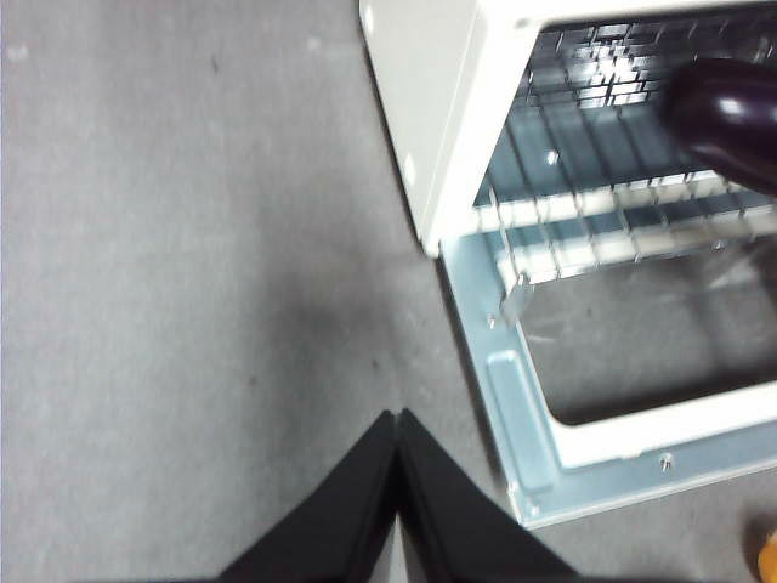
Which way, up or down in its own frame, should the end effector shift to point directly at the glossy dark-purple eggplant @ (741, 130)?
Up.

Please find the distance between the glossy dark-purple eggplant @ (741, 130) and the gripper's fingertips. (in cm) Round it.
~26cm.

